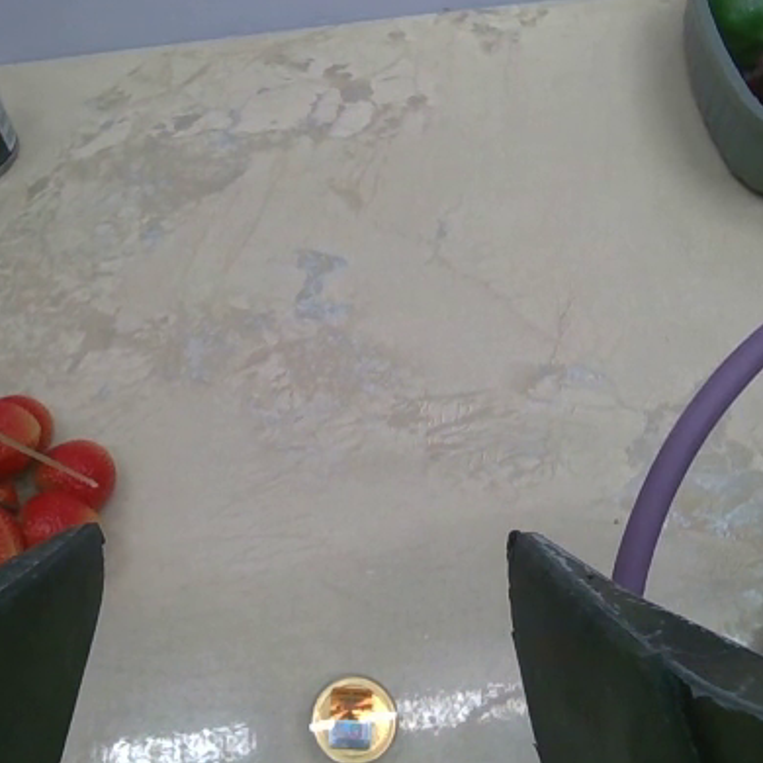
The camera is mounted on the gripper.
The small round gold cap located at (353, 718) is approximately 3.6 cm in width.
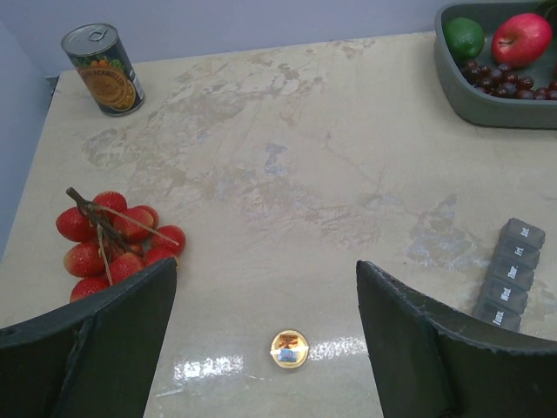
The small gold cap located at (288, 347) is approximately 3.9 cm in width.
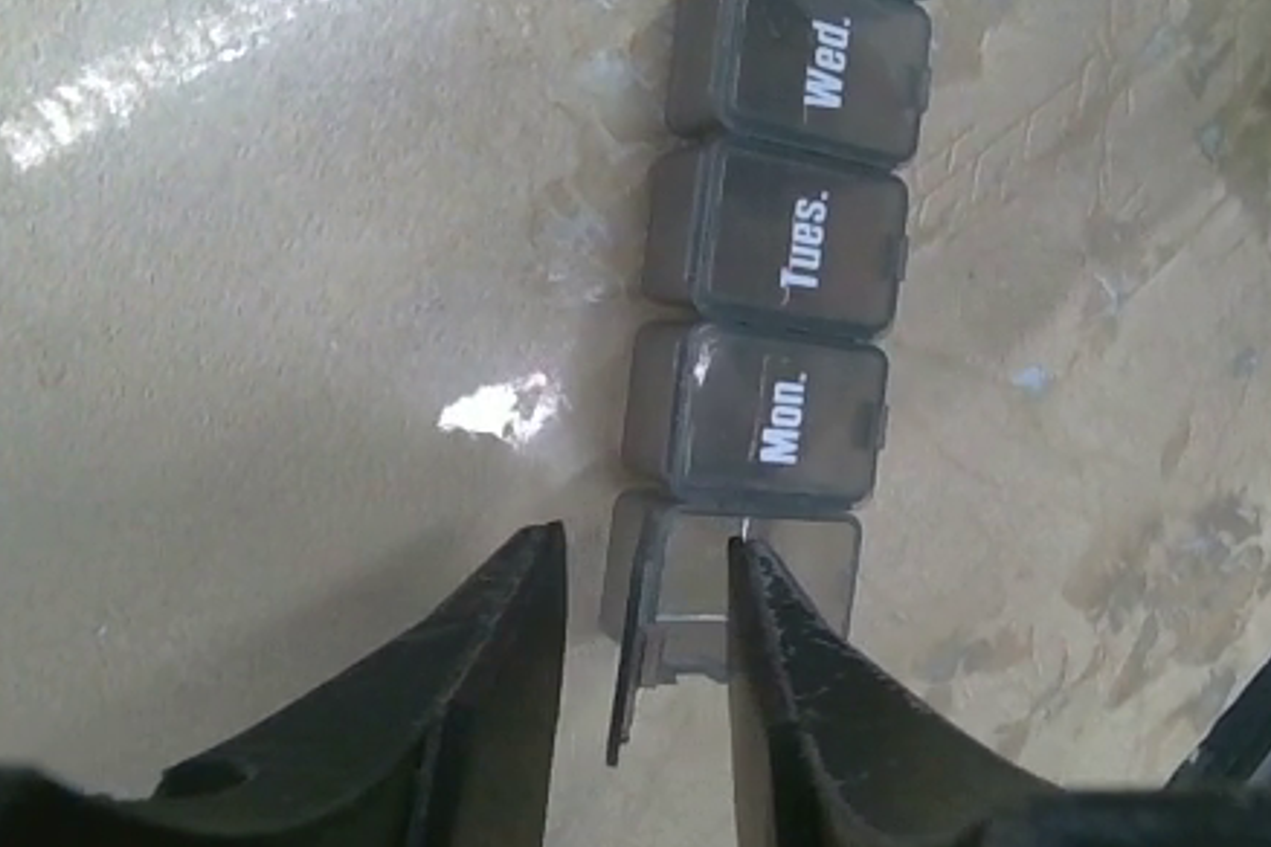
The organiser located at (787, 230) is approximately 2.5 cm in width.
